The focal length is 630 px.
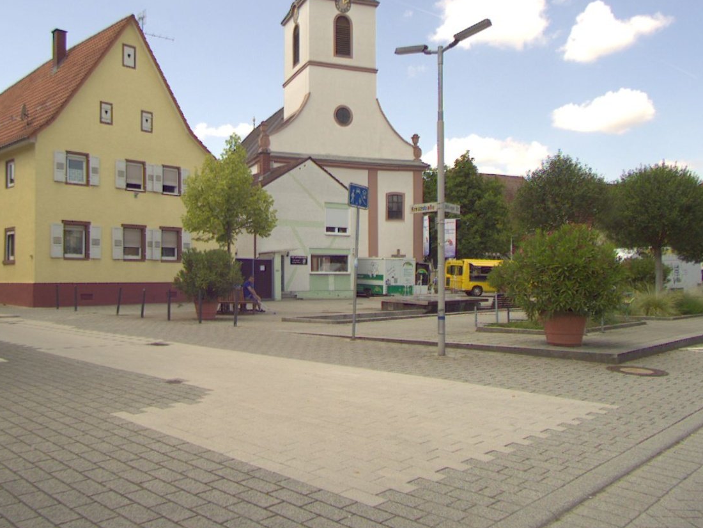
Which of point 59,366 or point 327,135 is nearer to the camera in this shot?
point 59,366

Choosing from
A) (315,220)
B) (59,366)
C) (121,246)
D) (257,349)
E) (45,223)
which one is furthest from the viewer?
(315,220)

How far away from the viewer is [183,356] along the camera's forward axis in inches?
412

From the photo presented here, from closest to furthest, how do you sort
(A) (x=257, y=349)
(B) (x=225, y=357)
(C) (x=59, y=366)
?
(C) (x=59, y=366) < (B) (x=225, y=357) < (A) (x=257, y=349)

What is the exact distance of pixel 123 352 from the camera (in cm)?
1067

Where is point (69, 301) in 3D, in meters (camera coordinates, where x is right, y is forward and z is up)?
(-11.68, 24.97, -1.50)

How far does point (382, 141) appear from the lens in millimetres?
60068

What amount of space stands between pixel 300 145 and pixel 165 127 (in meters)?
28.0

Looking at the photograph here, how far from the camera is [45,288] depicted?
24.2 metres

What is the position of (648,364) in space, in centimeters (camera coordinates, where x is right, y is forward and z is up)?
(442, 1046, -146)

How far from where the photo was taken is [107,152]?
2649 cm

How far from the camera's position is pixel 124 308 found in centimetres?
2364

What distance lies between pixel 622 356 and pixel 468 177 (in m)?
51.5

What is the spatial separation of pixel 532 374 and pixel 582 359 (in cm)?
188

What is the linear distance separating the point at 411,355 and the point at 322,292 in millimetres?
27556

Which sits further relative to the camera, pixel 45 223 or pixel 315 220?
pixel 315 220

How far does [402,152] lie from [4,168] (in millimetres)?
40575

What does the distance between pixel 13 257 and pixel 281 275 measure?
46.4 feet

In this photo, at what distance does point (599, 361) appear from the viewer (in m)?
10.5

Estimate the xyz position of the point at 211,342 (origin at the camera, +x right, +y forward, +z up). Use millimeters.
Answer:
(-2879, 12802, -1542)

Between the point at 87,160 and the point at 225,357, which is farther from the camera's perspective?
the point at 87,160

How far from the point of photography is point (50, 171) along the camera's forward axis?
24440mm

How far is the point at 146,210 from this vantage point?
28.0m
